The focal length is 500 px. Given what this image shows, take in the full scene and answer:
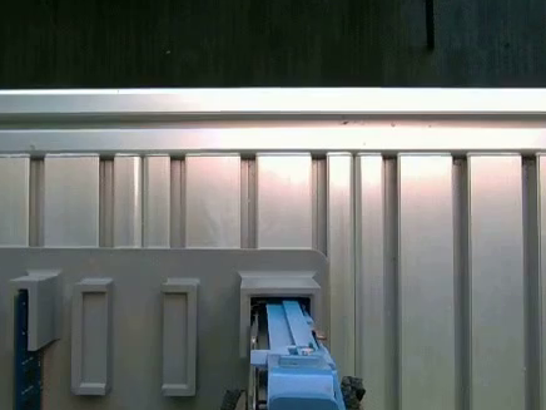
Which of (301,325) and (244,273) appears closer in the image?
(301,325)

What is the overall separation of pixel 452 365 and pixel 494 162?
0.117m

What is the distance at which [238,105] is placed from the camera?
27.8 cm

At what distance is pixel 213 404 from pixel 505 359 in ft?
0.539

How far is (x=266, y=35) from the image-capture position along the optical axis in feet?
3.629

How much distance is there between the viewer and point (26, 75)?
1090mm

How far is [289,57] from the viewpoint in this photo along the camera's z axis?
3.629 ft

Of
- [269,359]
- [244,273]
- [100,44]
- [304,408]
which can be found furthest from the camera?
[100,44]

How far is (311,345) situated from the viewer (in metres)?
0.158

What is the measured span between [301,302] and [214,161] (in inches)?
3.68

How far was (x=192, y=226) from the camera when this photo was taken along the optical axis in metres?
0.275

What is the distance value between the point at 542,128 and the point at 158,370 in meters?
0.254

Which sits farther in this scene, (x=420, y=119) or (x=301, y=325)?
(x=420, y=119)

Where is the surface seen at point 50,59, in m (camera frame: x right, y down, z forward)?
(-0.500, -0.326, 1.092)

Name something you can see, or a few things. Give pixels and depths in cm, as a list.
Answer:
- holder plate (137, 272): 26.6 cm

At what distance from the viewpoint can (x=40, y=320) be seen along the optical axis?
0.247 metres

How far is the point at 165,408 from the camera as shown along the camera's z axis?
10.40 inches

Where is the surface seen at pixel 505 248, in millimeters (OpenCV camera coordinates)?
(131, 25, 282)
